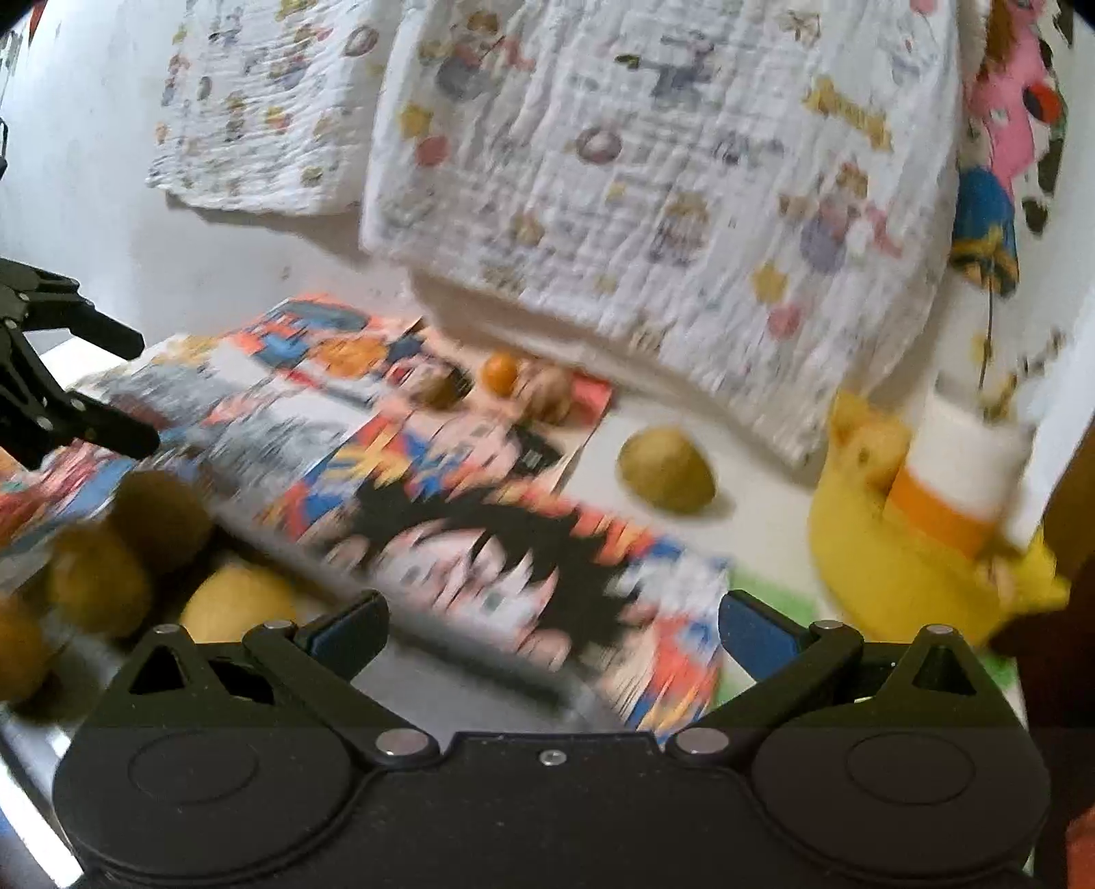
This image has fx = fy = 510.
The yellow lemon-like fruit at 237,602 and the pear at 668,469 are 25.9 centimetres apart.
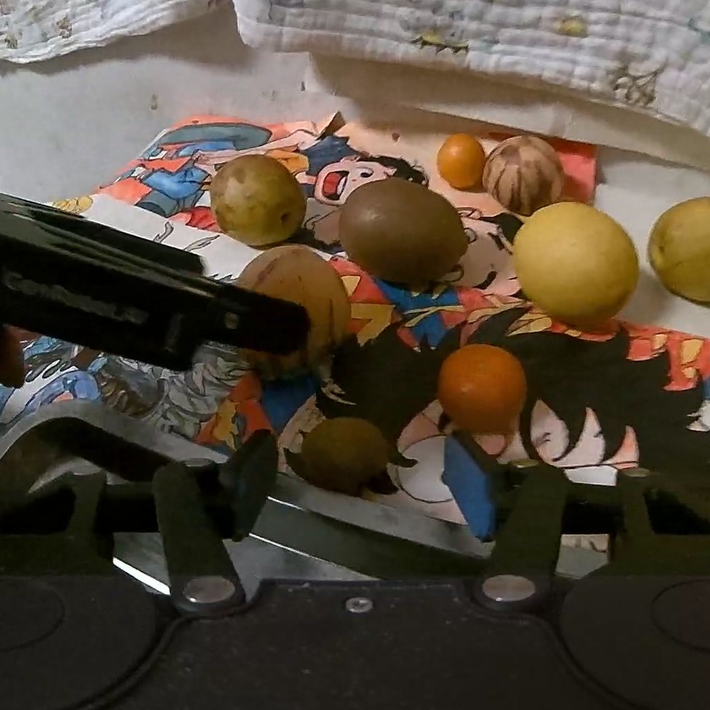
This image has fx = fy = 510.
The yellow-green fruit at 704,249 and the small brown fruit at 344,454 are 19.5 centimetres apart.
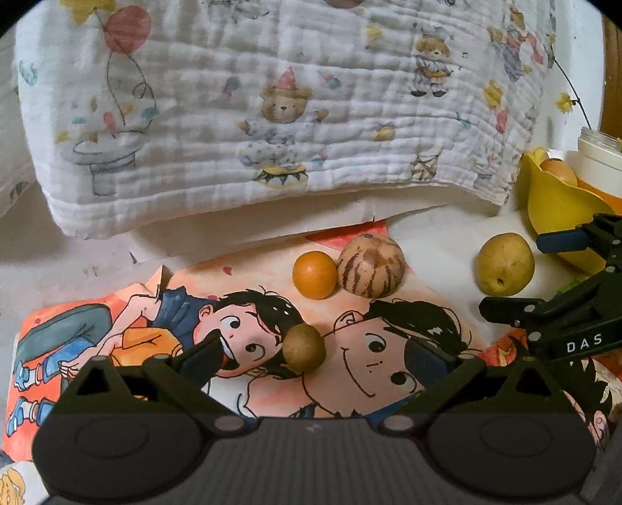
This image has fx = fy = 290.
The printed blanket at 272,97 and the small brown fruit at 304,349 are 14.7 centimetres apart.
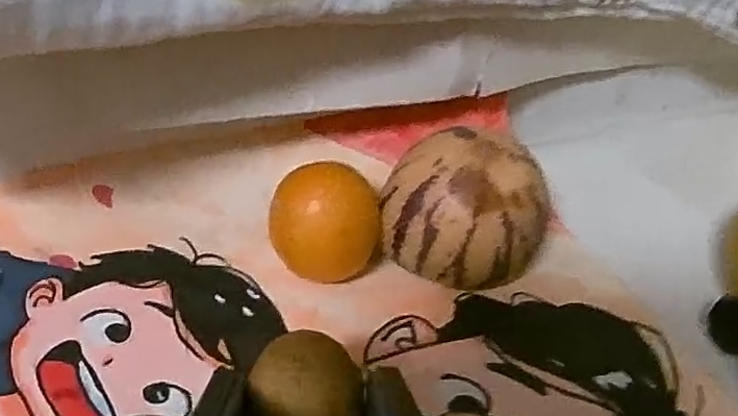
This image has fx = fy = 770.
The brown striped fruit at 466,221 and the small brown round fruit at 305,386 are 8.1 centimetres apart.
